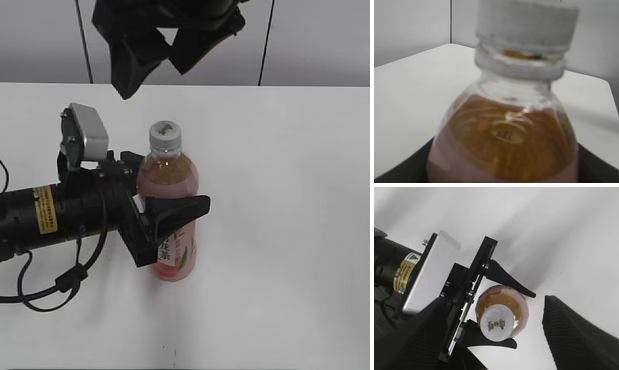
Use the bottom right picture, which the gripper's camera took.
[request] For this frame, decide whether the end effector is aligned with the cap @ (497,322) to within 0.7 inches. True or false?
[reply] false
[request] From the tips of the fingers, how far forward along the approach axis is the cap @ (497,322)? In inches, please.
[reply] 1.2 inches
